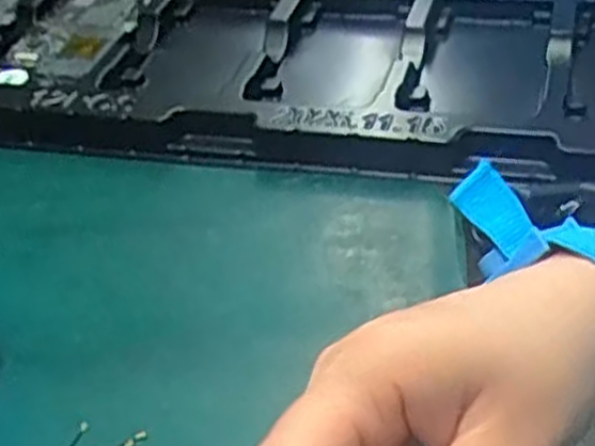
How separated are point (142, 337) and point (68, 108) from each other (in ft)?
0.56

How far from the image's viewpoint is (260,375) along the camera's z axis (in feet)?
1.13

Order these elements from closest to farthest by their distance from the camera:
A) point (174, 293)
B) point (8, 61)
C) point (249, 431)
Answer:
point (249, 431) < point (174, 293) < point (8, 61)

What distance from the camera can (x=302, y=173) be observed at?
436 millimetres

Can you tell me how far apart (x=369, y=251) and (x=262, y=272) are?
0.162 feet

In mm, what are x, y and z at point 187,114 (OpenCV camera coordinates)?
(-56, -55, 462)

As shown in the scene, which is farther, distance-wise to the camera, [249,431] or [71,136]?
[71,136]

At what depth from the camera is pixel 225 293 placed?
381 mm

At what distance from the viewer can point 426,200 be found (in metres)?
0.41

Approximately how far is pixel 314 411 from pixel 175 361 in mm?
174

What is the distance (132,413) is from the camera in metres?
0.33

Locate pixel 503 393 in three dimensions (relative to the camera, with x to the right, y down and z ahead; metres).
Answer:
(0.047, 0.039, 0.190)

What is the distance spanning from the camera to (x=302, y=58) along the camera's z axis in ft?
1.73

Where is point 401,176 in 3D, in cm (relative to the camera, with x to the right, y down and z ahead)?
(5.2, -2.3, 42.6)

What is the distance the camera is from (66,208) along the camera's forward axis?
434 millimetres

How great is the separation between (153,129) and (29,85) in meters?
0.10

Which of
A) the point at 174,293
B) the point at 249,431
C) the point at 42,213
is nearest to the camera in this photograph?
the point at 249,431

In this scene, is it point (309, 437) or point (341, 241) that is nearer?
point (309, 437)

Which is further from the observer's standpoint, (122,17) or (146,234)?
(122,17)

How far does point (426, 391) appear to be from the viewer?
0.19 meters

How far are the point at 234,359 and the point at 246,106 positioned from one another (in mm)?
157

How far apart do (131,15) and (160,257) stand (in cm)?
23.1

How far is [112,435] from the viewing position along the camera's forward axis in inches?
12.68
